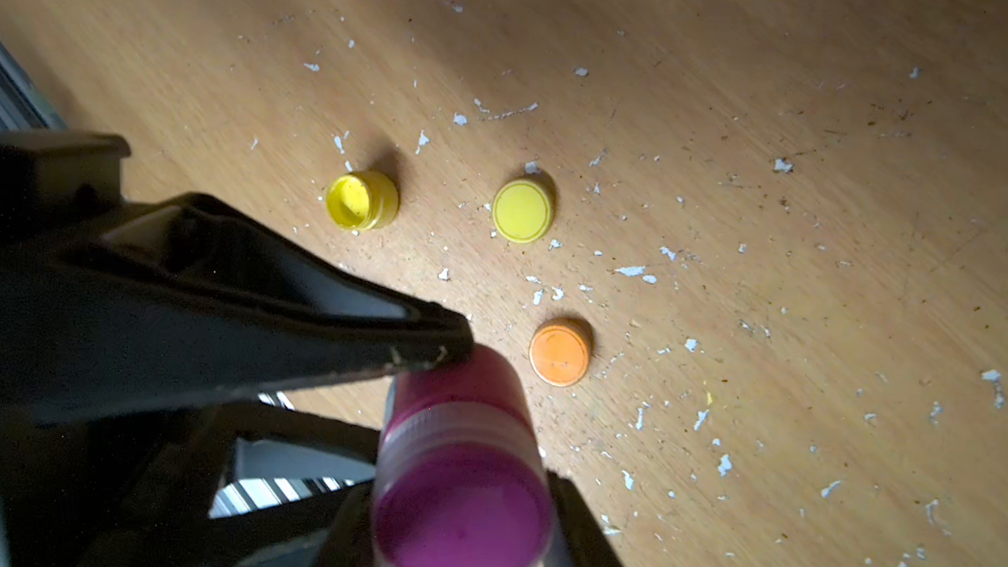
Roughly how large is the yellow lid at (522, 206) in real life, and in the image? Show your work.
True size ~ 3.2 cm
Endpoints: (516, 179), (530, 241)
Size in the image = sqrt((530 - 516)**2 + (241 - 179)**2) = 64 px
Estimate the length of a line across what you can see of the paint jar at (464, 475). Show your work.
True size ~ 2.7 cm
Endpoints: (374, 499), (540, 455)
Size in the image = sqrt((540 - 374)**2 + (499 - 455)**2) = 172 px
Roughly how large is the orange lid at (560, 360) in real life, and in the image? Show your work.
True size ~ 3.5 cm
Endpoints: (560, 319), (560, 386)
Size in the image = 386 - 319 = 67 px
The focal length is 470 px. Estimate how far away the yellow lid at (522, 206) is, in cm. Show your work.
Depth = focal length * true size / size in the image = 470 * 3.2 / 64 = 23.5 cm
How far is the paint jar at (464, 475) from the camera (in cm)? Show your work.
Depth = focal length * true size / size in the image = 470 * 2.7 / 172 = 7.4 cm
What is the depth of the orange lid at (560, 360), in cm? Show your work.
Depth = focal length * true size / size in the image = 470 * 3.5 / 67 = 24.6 cm
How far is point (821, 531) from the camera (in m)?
0.231
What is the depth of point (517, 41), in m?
0.253
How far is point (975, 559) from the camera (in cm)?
21.1
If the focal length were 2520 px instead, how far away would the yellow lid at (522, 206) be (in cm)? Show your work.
Depth = focal length * true size / size in the image = 2520 * 3.2 / 64 = 126.0 cm
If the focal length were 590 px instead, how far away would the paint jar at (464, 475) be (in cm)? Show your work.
Depth = focal length * true size / size in the image = 590 * 2.7 / 172 = 9.3 cm
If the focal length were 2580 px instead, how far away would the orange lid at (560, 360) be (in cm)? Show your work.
Depth = focal length * true size / size in the image = 2580 * 3.5 / 67 = 134.8 cm
